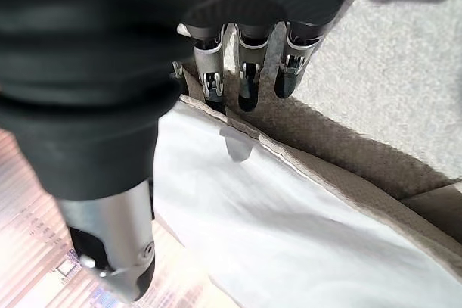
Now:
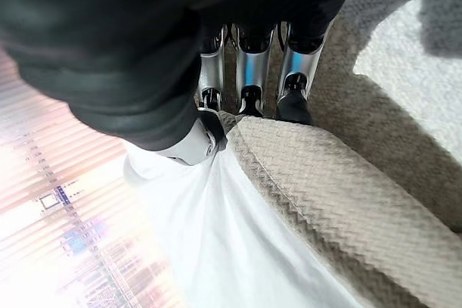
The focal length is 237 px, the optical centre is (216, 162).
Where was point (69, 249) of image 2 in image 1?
[101, 307]
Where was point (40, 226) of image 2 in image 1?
[65, 295]
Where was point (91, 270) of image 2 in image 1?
out of view
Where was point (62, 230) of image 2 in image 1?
[88, 291]
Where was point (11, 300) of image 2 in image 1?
out of view
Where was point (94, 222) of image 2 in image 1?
hidden
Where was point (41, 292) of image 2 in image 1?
out of view
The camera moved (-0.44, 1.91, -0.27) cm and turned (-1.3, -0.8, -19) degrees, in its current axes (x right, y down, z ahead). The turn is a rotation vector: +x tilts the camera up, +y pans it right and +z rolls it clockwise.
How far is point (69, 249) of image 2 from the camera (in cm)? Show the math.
Match in image 1: (101, 307)
Lens distortion: small
Without the rotation = (101, 307) rotated by (1.3, 0.8, 19) degrees = (67, 255)
Shift in y = 255 - 249 = 6 px, too small to triangulate
Depth ≈ 80.9 cm
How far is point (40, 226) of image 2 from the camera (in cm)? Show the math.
Match in image 1: (65, 295)
Lens distortion: small
Without the rotation = (65, 295) rotated by (1.3, 0.8, 19) degrees = (38, 232)
Shift in y = 232 - 226 = 6 px, too small to triangulate
Depth ≈ 79.9 cm
